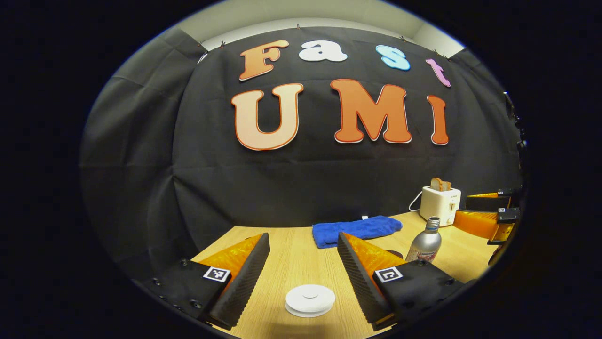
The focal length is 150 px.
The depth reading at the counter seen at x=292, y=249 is 46.1 cm.
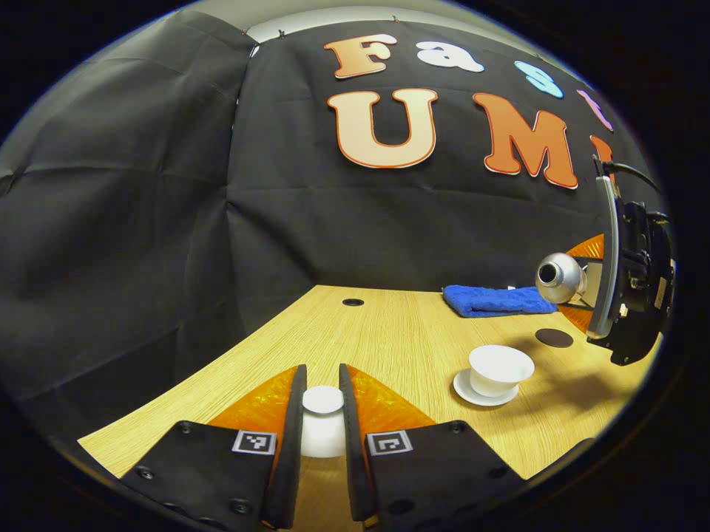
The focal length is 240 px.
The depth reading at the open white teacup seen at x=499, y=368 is 20.1 cm.
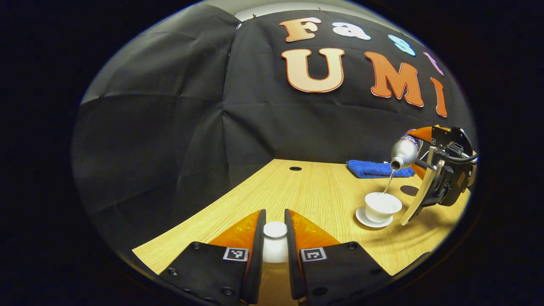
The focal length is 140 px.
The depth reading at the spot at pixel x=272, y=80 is 59.8 cm.
